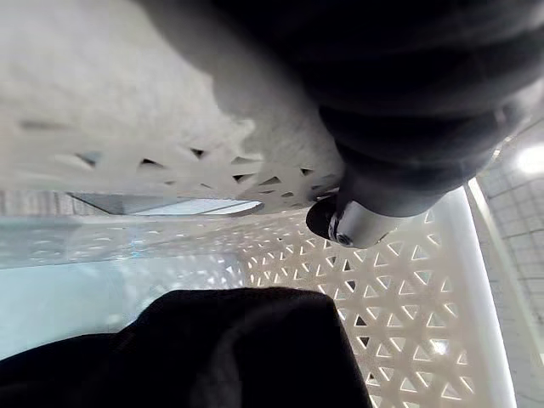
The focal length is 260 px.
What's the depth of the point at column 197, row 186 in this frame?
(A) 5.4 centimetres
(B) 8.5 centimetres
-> B
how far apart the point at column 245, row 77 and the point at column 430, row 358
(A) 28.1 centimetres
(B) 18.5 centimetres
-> B
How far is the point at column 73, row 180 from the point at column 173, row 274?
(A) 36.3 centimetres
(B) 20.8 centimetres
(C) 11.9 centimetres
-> B
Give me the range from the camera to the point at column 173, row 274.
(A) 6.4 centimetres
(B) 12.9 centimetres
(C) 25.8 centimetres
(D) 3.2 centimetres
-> C
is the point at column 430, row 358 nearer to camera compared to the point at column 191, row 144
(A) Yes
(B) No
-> B
